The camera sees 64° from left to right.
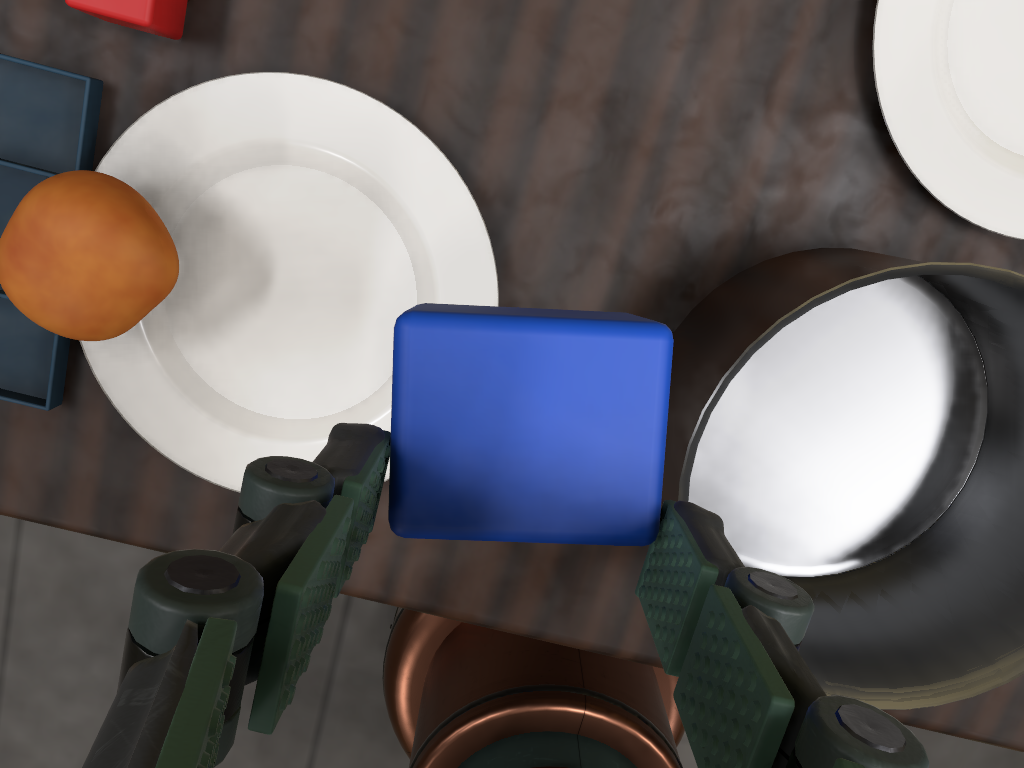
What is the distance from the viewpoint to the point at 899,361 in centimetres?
55.5

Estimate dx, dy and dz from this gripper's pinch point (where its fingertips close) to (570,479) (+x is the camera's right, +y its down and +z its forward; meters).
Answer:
(0.011, -0.014, 0.008)

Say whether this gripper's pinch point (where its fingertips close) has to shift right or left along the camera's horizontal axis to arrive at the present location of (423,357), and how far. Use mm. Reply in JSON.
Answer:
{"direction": "left", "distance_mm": 20}

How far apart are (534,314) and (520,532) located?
0.05 metres

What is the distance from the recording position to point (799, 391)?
1.839 feet

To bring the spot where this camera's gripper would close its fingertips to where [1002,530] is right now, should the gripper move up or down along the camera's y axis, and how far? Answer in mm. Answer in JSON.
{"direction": "down", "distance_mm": 59}

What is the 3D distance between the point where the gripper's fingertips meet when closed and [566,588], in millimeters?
451

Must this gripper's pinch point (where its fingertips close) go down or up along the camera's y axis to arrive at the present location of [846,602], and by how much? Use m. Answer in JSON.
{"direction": "down", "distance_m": 0.114}

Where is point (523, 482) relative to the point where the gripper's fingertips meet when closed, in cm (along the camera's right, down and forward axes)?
(0.1, -1.3, 0.8)

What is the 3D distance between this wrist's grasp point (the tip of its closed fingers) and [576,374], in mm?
39

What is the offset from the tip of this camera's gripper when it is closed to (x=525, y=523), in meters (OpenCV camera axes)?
(0.002, -0.004, 0.009)

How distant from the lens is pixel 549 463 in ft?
0.57

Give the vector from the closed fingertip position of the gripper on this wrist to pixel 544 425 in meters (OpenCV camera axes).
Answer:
(0.006, -0.026, 0.006)

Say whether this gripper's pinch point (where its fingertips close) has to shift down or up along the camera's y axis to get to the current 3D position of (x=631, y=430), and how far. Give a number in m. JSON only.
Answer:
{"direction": "up", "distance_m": 0.025}

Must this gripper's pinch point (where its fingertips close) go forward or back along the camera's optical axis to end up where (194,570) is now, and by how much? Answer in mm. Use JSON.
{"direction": "back", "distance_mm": 61}

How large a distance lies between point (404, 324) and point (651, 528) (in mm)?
69

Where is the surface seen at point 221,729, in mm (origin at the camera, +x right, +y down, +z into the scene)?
(-36, 42, 100)

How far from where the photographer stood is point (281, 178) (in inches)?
20.73

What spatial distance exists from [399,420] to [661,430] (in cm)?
5.6

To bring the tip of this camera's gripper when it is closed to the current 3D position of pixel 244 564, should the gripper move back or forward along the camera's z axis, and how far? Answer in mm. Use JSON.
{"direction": "back", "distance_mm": 56}
